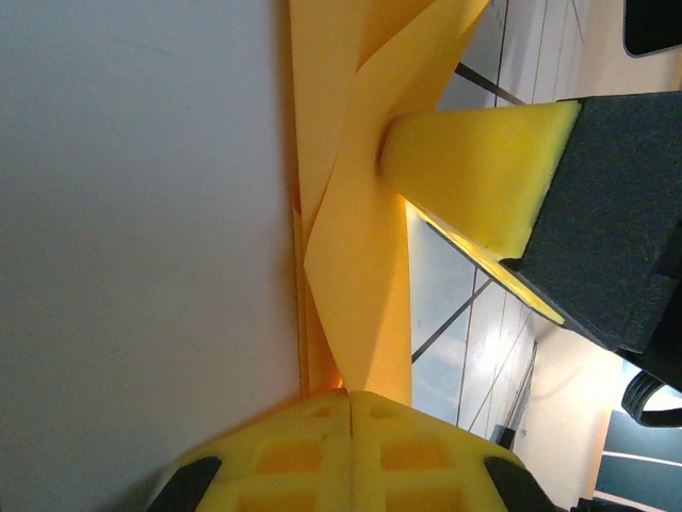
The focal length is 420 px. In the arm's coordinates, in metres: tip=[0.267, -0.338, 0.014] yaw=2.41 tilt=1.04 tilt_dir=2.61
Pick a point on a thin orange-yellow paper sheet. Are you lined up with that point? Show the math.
Thin orange-yellow paper sheet: at (375, 61)
Spot straight below the gripper: (314, 400)
Offset right in the picture ≈ 0.020 m
Offset up in the picture ≈ 0.074 m
Picture right, in the arm's axes = (cos(yaw), sin(yaw)) = (cos(2.41), sin(2.41)) = (-0.744, 0.668)
Picture up, in the arm's axes = (-sin(yaw), cos(yaw)) = (-0.668, -0.744)
Move = offset right · picture right + offset up · picture up = 0.020 · (-0.744, 0.668) + 0.074 · (-0.668, -0.744) = (-0.064, -0.042) m
New position = tip + move = (0.267, -0.338) + (-0.064, -0.042) = (0.203, -0.380) m
Distance to move = √((-0.064)² + (-0.042)²) = 0.077 m
Lined up (within 0.02 m)? 0.077 ≥ 0.02, so no
